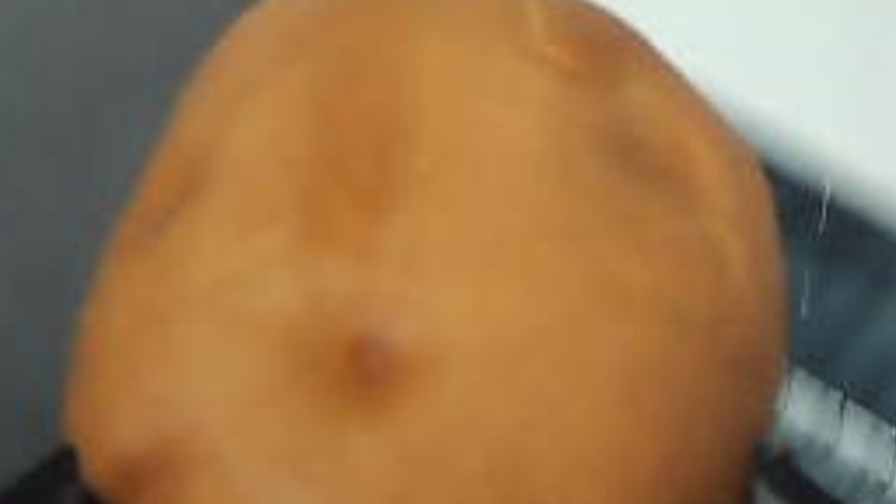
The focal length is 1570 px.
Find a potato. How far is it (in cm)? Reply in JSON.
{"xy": [428, 351], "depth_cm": 10.8}
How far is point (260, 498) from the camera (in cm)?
10.6
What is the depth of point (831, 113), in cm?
52.5
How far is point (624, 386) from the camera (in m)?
0.111
